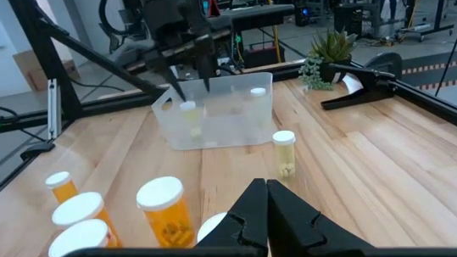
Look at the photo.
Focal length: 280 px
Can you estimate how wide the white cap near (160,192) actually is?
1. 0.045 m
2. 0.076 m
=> 1. 0.045 m
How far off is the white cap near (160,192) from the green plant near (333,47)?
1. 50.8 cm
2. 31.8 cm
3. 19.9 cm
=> 1. 50.8 cm
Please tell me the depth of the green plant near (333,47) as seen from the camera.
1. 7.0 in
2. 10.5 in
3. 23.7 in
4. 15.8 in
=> 3. 23.7 in
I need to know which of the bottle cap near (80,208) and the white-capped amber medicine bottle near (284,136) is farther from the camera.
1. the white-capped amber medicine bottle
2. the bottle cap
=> 1. the white-capped amber medicine bottle
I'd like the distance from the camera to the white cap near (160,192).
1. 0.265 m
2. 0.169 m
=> 1. 0.265 m
